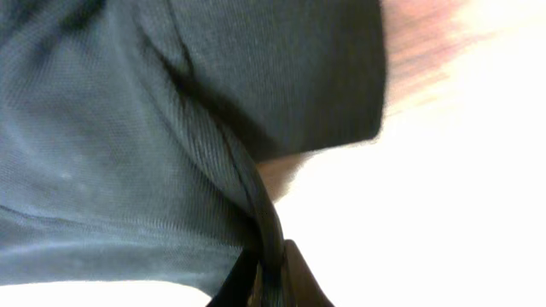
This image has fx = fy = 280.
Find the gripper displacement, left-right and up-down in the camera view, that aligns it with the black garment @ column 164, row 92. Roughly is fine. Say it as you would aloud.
Three centimetres to the left, five centimetres up.

